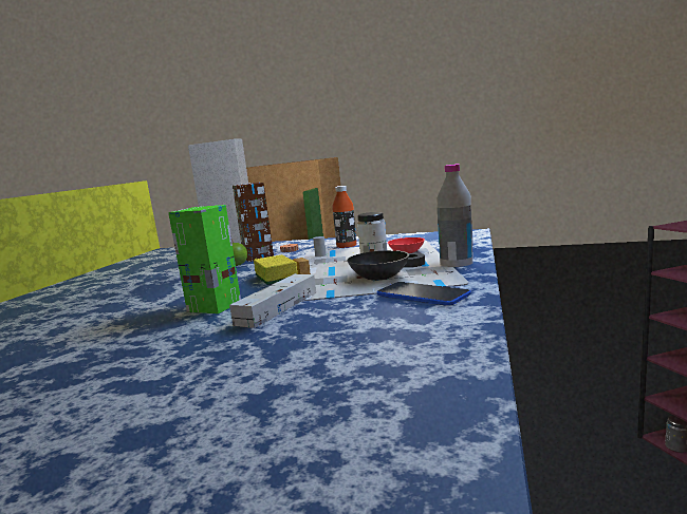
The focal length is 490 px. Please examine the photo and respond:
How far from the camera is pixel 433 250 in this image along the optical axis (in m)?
1.227

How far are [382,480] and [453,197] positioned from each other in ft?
2.359

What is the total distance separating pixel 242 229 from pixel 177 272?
0.211 m

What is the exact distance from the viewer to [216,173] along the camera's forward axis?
275.0 cm

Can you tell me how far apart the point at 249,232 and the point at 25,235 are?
577mm

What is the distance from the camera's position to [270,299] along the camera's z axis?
32.20 inches

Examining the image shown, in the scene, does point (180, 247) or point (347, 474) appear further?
point (180, 247)

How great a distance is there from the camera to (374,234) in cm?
115.1

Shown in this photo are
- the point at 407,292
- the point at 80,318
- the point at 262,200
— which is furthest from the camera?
the point at 262,200

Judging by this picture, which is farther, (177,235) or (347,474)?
(177,235)

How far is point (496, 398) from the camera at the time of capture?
19.77 inches

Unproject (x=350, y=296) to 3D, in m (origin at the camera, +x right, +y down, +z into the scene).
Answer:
(0.013, 0.073, 0.914)

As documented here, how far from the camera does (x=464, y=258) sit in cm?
104.0

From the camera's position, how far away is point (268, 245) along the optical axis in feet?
4.434

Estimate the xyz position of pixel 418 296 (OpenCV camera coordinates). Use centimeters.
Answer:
(12.7, 6.7, 84.0)

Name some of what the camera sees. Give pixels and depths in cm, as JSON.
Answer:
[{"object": "box", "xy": [272, 301], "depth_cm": 82.3}, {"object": "bowl", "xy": [378, 269], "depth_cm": 96.6}, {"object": "bottle", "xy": [455, 221], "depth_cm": 102.3}]

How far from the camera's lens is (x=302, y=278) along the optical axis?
3.037 ft

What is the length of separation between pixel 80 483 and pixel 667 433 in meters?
2.059
